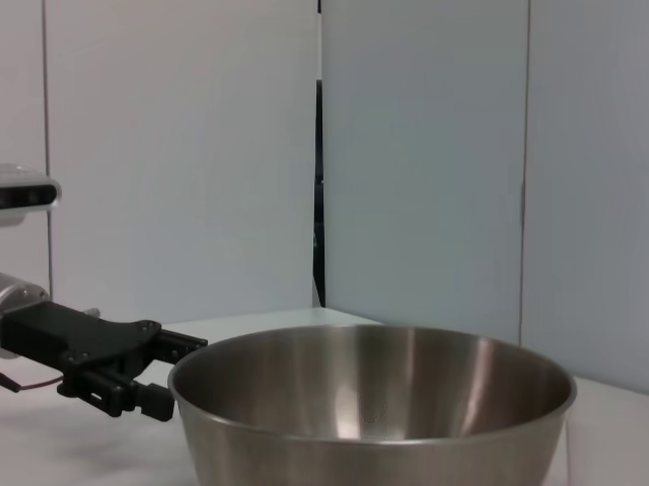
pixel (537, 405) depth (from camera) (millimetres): 362
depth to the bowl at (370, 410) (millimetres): 443
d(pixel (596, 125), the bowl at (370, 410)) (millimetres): 386
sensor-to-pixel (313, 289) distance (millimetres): 1065
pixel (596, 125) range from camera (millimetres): 626
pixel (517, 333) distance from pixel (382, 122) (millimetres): 363
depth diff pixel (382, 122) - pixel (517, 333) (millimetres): 168
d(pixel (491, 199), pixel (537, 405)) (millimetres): 418
